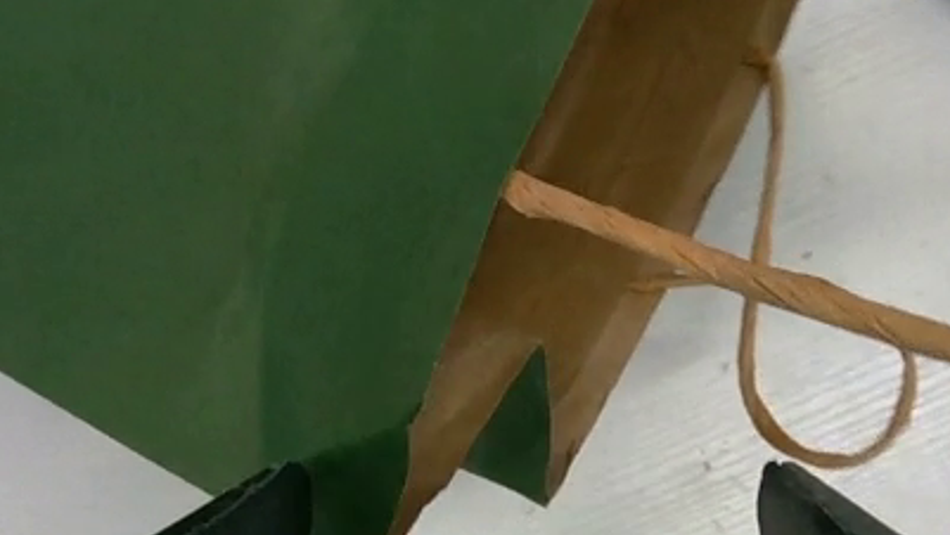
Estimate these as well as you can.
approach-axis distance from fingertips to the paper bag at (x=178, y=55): 6 cm.
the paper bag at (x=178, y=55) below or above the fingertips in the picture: Above.
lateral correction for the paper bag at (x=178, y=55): Left.
